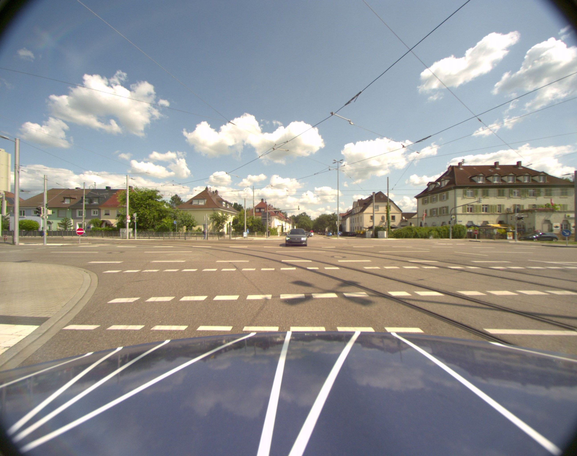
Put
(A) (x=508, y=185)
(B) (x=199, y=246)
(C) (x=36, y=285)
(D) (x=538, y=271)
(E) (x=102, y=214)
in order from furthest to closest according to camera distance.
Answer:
1. (E) (x=102, y=214)
2. (A) (x=508, y=185)
3. (B) (x=199, y=246)
4. (D) (x=538, y=271)
5. (C) (x=36, y=285)

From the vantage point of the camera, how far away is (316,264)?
29.2 feet

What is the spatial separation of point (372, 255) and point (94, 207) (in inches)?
2219

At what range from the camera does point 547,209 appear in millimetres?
34619

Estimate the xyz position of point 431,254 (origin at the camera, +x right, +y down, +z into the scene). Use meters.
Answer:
(8.33, 1.40, 11.93)

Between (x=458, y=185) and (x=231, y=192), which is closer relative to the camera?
(x=231, y=192)

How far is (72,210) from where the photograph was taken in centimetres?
4390

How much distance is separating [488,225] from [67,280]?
51.5 m

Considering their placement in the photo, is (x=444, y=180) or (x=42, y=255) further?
(x=444, y=180)

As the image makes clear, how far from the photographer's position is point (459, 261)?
9662 mm

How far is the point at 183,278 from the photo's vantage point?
22.1 feet

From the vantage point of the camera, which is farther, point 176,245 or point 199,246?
point 176,245

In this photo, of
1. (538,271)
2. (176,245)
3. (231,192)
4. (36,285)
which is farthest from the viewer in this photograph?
(231,192)

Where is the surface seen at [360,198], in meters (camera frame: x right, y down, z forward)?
(22.98, -10.11, 65.48)

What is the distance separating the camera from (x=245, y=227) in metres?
45.3

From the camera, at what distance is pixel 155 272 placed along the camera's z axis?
768 centimetres

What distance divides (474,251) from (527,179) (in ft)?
148

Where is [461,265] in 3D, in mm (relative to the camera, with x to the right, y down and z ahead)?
(7201, 1482, 8513)

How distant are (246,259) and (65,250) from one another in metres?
14.6

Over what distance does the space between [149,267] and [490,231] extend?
54645 mm

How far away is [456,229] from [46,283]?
4717 centimetres

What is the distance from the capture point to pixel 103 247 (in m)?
15.7

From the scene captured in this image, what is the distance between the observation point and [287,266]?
8488mm
